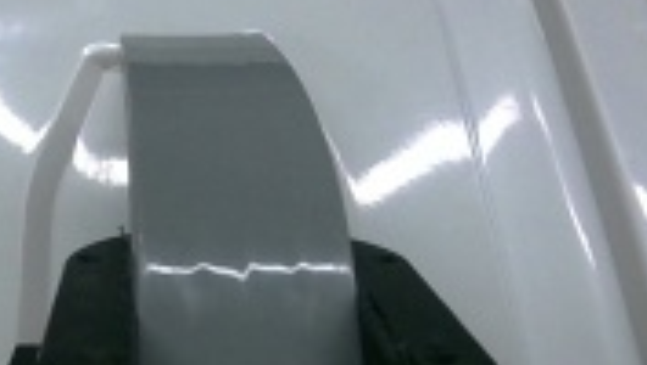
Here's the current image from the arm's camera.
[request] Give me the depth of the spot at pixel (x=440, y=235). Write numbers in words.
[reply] fifteen centimetres
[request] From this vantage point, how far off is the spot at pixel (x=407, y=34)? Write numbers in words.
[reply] eighteen centimetres
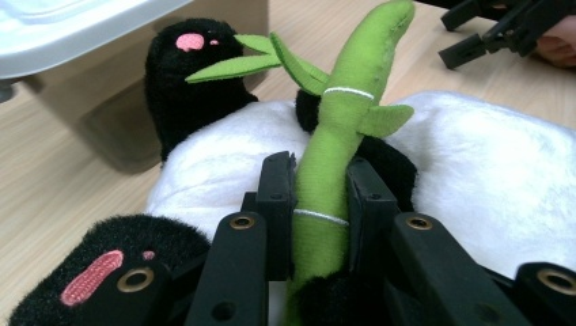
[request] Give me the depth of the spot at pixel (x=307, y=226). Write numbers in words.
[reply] eight centimetres
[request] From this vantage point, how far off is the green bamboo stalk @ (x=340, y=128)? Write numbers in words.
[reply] nine centimetres
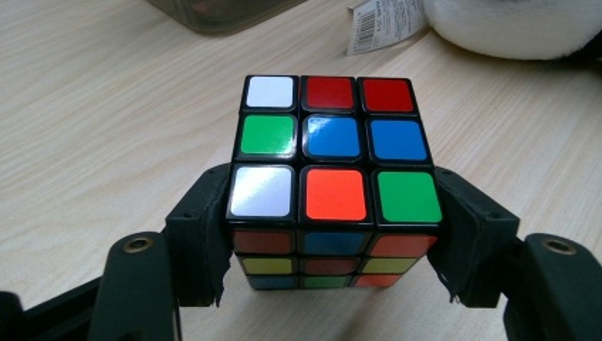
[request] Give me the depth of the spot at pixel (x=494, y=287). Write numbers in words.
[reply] seven centimetres
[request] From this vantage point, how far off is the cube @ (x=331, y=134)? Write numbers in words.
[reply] nine centimetres
